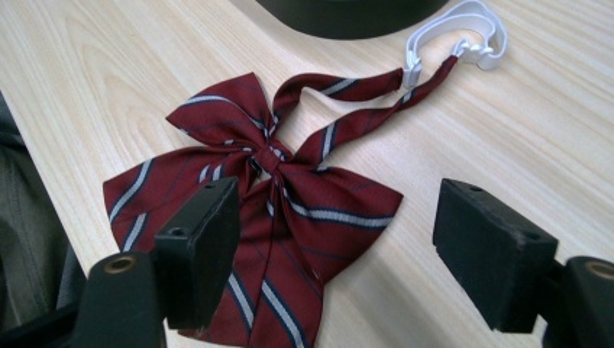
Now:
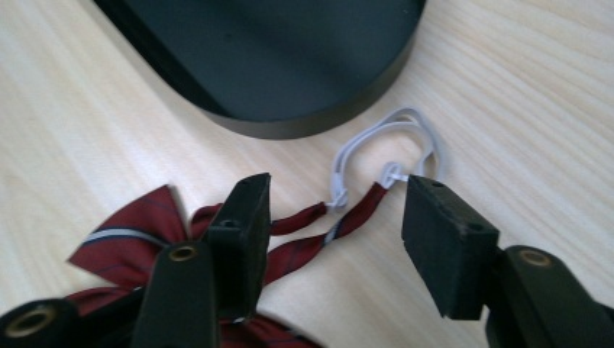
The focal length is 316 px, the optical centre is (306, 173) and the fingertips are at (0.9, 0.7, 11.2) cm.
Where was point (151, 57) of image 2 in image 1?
out of view
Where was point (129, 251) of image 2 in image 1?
[221, 114]
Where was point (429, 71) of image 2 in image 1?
out of view
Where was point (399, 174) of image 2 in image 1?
[468, 43]
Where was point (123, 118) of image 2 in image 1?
[214, 30]
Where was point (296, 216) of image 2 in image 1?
[377, 80]
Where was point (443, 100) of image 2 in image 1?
[498, 7]
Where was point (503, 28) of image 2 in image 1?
out of view
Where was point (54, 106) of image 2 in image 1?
[153, 25]
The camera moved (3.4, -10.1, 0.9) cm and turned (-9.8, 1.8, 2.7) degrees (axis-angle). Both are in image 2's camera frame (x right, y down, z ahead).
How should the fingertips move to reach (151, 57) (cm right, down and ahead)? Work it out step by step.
In image 1: out of view, so can't triangulate
Depth by eye ≈ 19.5 cm
Right of the camera ≈ -9.7 cm
Down from the camera ≈ -7.3 cm
Offset = (right, down, depth) - fingertips = (-9.7, -7.3, 19.5) - (0.9, 0.7, 11.2) = (-10.6, -8.0, 8.3) cm
Is that point where the fingertips would close? no
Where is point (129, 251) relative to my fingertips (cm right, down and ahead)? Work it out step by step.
In image 1: (221, 114)
Lens distortion: small
With the camera's turn undone = (221, 114) rotated by (9.8, -1.8, -2.7) degrees = (202, 59)
Disparity in y = 59 - 251 = -192 px
Pixels from centre = 59 - 173 = -114 px
Depth = (focal length · move down - pixels from centre · move ahead) / disparity = (316 · (-10.1) - (-114) · 0.9) / (-192) = (-3191.6 - (-102.6)) / (-192) = -3089 / (-192) = 16.1 cm
Right of the camera = (x - centre x) · depth / focal length = (129 - 306) · 16.1 / 316 = -9.0 cm
Down from the camera = (y - centre y) · depth / focal length = (251 - 173) · 16.1 / 316 = 4.0 cm
Offset = (right, down, depth) - fingertips = (-9.0, 4.0, 16.1) - (0.9, 0.7, 11.2) = (-9.9, 3.3, 4.9) cm
Is that point where the fingertips would close? no
